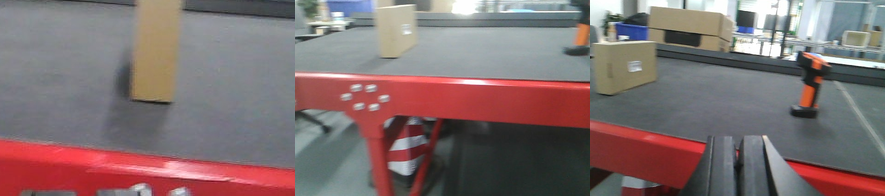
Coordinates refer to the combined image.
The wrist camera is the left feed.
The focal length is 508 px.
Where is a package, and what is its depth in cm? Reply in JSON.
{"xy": [158, 34], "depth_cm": 55.8}
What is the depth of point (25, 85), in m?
0.69
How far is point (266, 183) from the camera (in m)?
0.44
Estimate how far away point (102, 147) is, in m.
0.51
